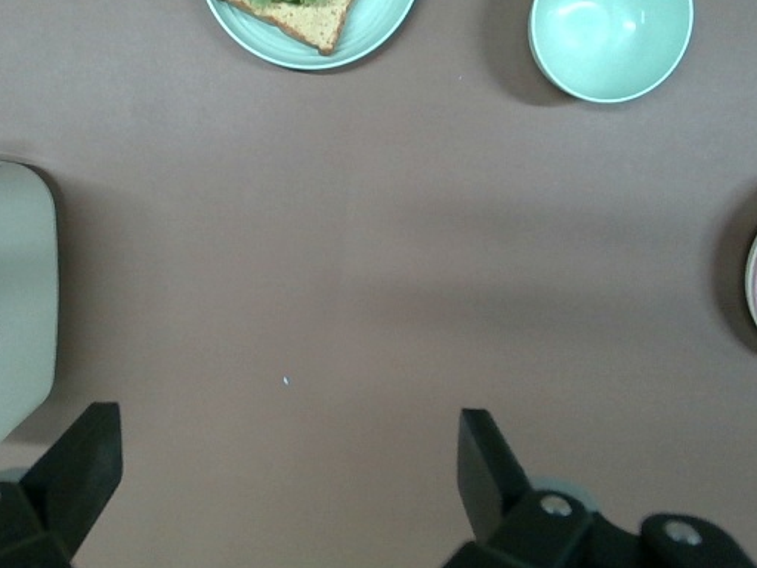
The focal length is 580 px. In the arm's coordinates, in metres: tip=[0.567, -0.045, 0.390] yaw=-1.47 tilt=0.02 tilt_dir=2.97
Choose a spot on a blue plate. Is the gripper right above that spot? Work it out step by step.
Blue plate: at (383, 5)
Where the gripper would land: (319, 243)
Gap right in the image ≈ 0.062 m
Gap up in the image ≈ 0.218 m
Image right, in the arm's axes = (cos(yaw), sin(yaw)) = (cos(-1.47), sin(-1.47)) = (0.101, -0.995)
Image up, in the arm's axes = (-sin(yaw), cos(yaw)) = (0.995, 0.101)
Move = gap right × image right + gap up × image up = 0.062 × (0.101, -0.995) + 0.218 × (0.995, 0.101) = (0.223, -0.040) m
Goal = tip + move = (0.567, -0.045) + (0.223, -0.040) = (0.790, -0.085) m
Distance to move = √(0.223² + (-0.040)²) = 0.227 m
Lined up (within 0.02 m)? 0.227 ≥ 0.02, so no
